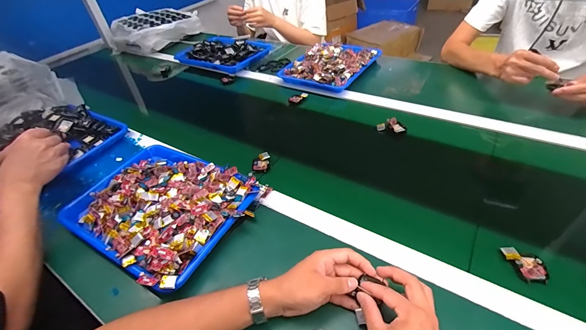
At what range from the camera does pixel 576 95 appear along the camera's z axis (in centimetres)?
63.4

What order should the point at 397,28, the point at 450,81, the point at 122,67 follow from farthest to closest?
the point at 397,28 > the point at 122,67 > the point at 450,81

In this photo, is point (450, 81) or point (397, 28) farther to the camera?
point (397, 28)

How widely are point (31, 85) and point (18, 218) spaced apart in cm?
59.9

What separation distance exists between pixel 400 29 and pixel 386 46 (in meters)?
0.151

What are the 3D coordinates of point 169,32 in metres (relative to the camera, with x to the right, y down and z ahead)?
(-0.527, -0.565, 1.244)

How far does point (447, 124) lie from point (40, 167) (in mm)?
914

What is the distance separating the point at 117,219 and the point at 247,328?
31.9 centimetres

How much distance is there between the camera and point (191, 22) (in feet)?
4.160

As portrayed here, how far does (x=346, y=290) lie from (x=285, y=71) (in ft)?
2.368

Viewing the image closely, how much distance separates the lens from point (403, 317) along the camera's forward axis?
318 millimetres

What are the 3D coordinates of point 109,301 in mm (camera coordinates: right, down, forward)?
(-351, 261, 556)

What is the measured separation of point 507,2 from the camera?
0.827 meters

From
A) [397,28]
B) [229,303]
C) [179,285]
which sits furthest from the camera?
[397,28]

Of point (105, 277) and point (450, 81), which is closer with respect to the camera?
point (105, 277)

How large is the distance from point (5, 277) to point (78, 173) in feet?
0.946

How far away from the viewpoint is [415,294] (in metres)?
0.350

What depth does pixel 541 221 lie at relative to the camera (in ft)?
2.855

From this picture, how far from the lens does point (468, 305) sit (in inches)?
15.59

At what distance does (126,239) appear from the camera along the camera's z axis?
0.483 meters

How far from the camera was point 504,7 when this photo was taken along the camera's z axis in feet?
2.743

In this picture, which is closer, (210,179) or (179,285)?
(179,285)

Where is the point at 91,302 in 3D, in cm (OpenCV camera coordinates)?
(-37.2, 25.3, 53.7)
